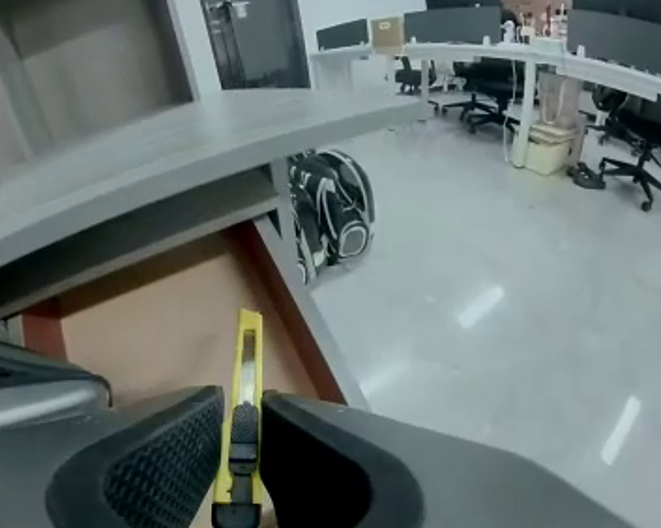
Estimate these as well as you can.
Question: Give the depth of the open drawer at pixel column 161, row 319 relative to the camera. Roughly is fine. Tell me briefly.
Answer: The open drawer at pixel column 161, row 319 appears at a camera distance of 19 centimeters.

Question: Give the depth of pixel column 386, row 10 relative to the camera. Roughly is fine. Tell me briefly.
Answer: Pixel column 386, row 10 appears at a camera distance of 297 centimeters.

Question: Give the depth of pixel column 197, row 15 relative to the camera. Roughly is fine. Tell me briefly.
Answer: Pixel column 197, row 15 appears at a camera distance of 35 centimeters.

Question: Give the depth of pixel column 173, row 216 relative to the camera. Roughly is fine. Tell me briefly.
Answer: Pixel column 173, row 216 appears at a camera distance of 15 centimeters.

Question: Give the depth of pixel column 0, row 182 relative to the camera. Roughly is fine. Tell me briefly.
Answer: Pixel column 0, row 182 appears at a camera distance of 16 centimeters.

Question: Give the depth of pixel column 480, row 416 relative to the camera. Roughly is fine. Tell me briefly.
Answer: Pixel column 480, row 416 appears at a camera distance of 70 centimeters.

